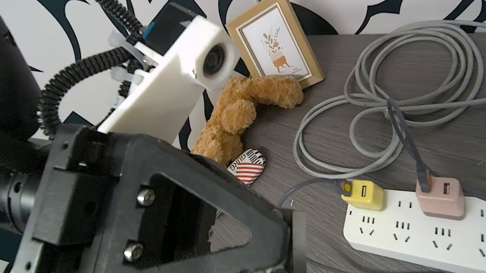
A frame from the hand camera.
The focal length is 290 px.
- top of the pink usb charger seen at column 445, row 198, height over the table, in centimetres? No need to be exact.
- 7 centimetres
